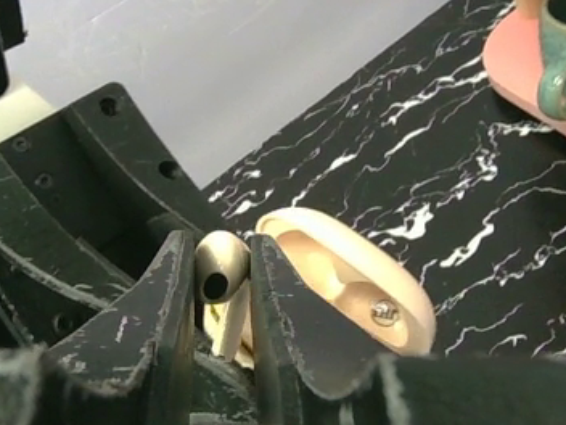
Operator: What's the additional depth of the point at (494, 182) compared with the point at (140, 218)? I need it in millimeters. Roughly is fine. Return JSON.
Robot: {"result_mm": 321}
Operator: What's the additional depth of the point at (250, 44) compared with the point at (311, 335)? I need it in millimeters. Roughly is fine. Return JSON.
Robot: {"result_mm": 618}
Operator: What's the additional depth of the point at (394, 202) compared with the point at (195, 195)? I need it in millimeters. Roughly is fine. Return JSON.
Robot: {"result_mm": 362}
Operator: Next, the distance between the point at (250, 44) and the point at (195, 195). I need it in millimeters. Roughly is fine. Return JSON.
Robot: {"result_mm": 530}
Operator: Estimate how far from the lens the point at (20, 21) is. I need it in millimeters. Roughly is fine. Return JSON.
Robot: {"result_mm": 223}
